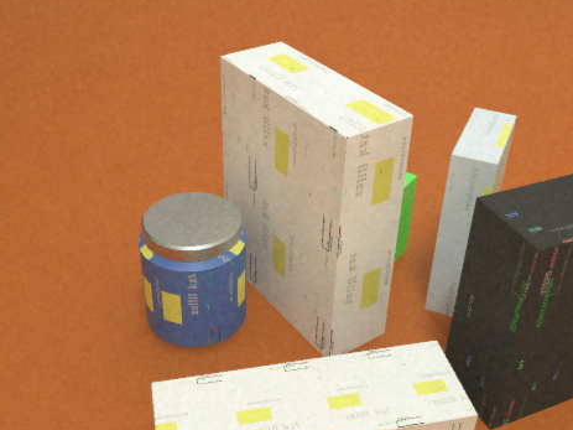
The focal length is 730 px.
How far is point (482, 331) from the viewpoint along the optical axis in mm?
532

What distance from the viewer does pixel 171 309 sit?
0.588 m

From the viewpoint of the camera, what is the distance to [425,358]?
20.22 inches

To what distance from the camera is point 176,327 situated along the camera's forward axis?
59.8 cm

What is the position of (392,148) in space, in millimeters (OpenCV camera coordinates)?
(76, -48, 518)

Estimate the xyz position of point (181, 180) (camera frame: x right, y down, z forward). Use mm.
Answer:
(-121, -40, 833)

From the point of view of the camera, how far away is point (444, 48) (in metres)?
1.185

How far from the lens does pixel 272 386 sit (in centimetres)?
49.0

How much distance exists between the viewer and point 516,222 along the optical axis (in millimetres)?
478

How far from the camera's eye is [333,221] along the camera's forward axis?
1.741 feet

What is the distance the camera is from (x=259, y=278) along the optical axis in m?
0.666
